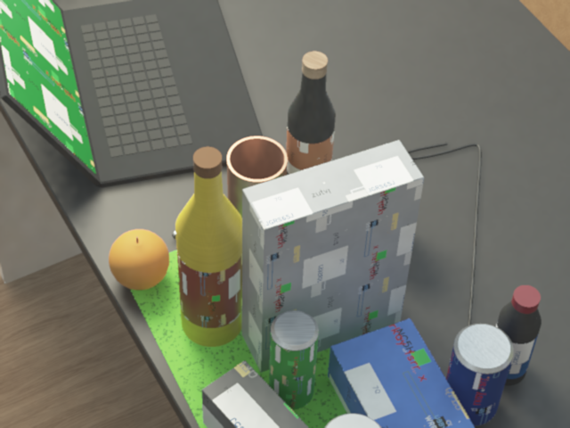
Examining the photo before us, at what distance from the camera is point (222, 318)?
1.543 m

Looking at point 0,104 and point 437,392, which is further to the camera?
point 0,104

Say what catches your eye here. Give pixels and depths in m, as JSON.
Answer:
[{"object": "bottle", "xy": [521, 329], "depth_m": 1.478}]

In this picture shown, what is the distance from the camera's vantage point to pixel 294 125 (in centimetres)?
163.0

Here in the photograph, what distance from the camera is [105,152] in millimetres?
1764

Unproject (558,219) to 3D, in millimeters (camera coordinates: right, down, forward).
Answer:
(360, 8, 1727)

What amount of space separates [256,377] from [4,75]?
483 millimetres

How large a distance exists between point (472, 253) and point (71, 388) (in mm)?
919

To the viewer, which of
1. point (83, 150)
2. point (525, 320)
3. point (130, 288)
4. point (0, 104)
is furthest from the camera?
point (0, 104)

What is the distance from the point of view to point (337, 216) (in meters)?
1.387

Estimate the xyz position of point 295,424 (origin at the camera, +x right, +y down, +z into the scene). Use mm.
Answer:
(11, 230, 1435)

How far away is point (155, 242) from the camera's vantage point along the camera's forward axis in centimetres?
160.1

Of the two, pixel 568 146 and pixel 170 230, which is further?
pixel 568 146

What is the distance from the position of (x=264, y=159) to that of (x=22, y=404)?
83.9 cm

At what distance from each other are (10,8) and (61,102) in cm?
13.9

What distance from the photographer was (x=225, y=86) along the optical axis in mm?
1848

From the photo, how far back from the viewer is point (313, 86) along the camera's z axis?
5.197 feet

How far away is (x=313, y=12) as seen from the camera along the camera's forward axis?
1.968 m
